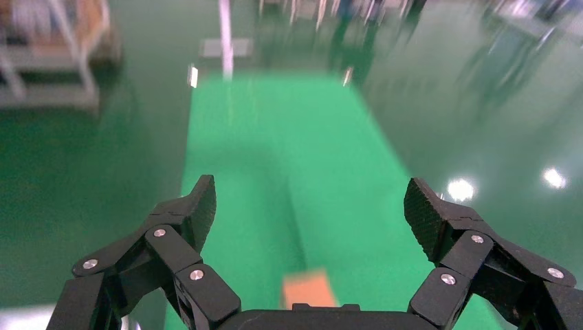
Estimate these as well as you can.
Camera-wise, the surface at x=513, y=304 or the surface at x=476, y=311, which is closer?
Pretty sure it's the surface at x=513, y=304.
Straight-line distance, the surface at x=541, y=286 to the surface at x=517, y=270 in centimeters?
Straight line: 0.8 cm.
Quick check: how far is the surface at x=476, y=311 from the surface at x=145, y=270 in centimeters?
Around 59.5 cm, point to point.
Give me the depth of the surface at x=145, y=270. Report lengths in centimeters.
9.5 cm from the camera.
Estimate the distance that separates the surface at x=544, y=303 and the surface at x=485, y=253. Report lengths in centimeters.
Straight line: 1.8 cm.
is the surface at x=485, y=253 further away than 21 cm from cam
no
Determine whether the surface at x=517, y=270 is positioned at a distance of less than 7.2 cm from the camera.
no
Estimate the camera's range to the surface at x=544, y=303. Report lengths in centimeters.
I'd estimate 8.2 cm.
